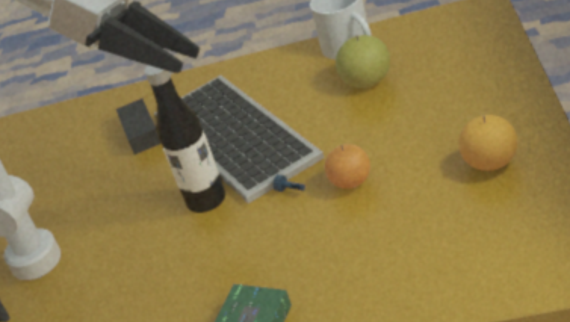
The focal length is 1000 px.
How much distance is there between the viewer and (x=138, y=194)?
4.831ft

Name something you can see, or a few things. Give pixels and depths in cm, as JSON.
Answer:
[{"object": "keyboard", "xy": [248, 139], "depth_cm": 148.2}]

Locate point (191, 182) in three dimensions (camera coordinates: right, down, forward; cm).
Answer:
(-12.9, 2.9, 136.8)

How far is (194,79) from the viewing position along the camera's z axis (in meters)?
1.681

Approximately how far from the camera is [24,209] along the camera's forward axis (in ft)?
4.372

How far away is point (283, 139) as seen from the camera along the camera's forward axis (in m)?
1.462

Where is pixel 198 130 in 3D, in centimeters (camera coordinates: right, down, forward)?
(-11.6, -4.1, 133.7)

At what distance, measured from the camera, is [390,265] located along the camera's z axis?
4.075 feet

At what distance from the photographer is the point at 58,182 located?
60.87 inches

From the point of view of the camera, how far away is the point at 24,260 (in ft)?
4.457

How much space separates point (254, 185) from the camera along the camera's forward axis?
139.8 centimetres
